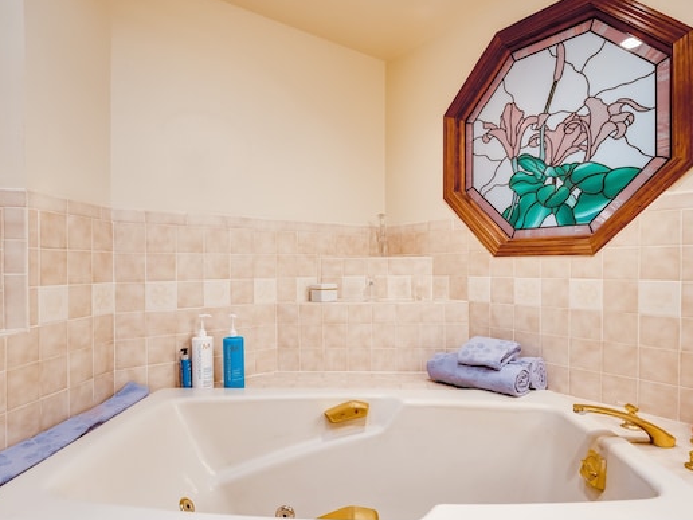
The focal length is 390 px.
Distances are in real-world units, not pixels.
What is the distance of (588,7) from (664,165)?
2.19 feet

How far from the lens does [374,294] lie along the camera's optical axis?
198 centimetres

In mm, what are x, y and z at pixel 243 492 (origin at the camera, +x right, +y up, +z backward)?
(-360, -817, -1355)

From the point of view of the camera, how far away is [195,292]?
5.49ft

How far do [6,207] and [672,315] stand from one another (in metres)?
2.02

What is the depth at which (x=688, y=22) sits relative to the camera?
4.05ft

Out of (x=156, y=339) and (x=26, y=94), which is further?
(x=156, y=339)

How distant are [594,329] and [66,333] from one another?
1.82m

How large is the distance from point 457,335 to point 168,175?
1450 mm

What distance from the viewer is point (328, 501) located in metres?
1.39

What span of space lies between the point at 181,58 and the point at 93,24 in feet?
1.06

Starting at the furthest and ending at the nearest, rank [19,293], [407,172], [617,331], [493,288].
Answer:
[407,172] → [493,288] → [617,331] → [19,293]

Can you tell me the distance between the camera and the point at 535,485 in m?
1.28

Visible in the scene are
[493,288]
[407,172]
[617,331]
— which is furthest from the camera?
[407,172]

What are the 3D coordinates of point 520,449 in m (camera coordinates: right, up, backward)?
(0.60, -0.66, -1.34)

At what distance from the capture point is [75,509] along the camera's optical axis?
2.46 ft

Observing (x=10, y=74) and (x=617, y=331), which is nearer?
(x=10, y=74)

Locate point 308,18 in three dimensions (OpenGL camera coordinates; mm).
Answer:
(-184, 1163, -1949)

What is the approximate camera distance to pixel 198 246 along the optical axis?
1695 millimetres

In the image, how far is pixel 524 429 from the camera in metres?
1.35

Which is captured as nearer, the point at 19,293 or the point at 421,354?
the point at 19,293

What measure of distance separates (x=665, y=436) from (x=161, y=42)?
7.28 ft

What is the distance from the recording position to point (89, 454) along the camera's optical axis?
1016 mm
